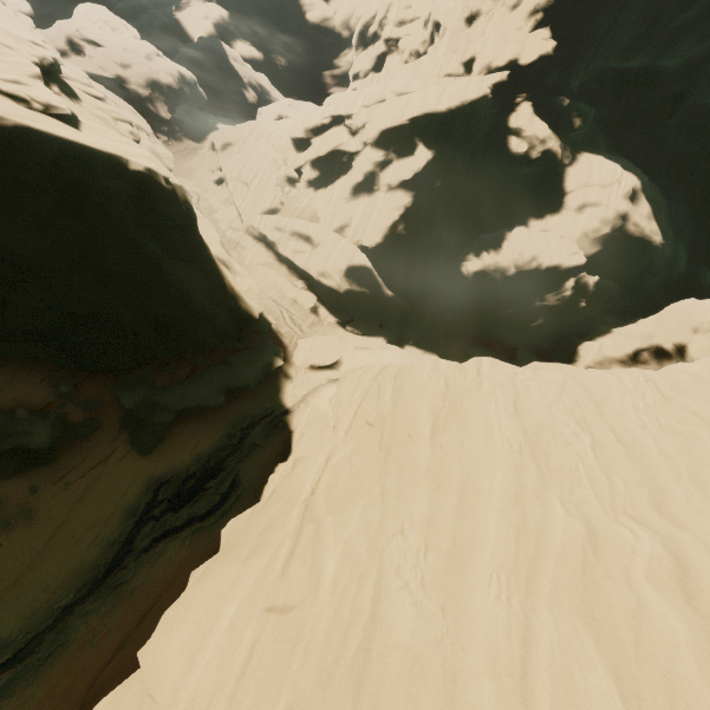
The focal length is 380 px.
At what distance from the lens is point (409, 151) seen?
98.2 feet

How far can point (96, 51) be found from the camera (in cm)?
4239

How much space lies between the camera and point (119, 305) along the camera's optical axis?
1595 centimetres

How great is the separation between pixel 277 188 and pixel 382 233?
12.3 m

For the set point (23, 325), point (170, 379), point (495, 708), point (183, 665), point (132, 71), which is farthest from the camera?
point (132, 71)

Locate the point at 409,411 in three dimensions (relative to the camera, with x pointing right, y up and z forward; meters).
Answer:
(2.14, -2.21, 14.74)

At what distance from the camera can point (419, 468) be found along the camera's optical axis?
11.7 m

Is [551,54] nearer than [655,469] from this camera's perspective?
No

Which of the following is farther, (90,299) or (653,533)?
(90,299)

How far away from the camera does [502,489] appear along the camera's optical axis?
10136 mm

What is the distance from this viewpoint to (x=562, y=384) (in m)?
14.0

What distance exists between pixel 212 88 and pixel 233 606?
7691 centimetres

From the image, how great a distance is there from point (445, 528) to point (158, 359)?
16.6 metres

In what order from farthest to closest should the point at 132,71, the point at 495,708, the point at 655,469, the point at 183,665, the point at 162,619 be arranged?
the point at 132,71
the point at 655,469
the point at 162,619
the point at 183,665
the point at 495,708

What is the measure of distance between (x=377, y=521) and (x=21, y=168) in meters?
16.4

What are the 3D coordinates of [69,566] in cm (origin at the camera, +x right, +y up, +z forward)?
(-1083, -802, 1453)

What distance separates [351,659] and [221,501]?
12116 mm

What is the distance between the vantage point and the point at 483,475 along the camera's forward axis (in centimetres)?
1041

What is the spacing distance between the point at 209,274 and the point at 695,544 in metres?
21.2

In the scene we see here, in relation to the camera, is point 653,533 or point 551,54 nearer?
point 653,533

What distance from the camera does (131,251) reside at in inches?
636

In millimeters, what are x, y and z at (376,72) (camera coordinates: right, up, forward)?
(2856, 37312, 50052)

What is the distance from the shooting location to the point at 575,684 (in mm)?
6630
